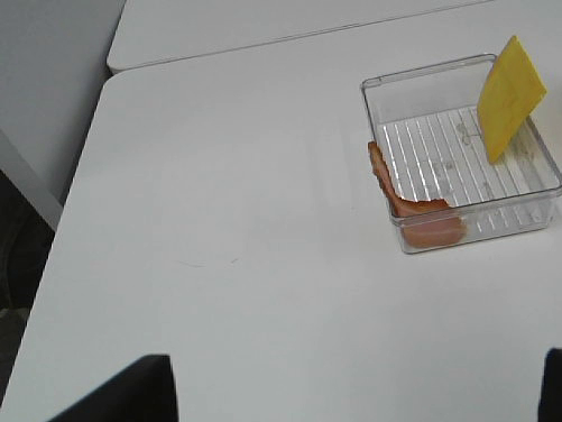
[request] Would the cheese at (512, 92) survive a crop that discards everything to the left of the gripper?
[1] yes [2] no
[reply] 1
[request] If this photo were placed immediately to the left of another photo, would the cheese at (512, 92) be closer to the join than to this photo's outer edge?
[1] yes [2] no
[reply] 1
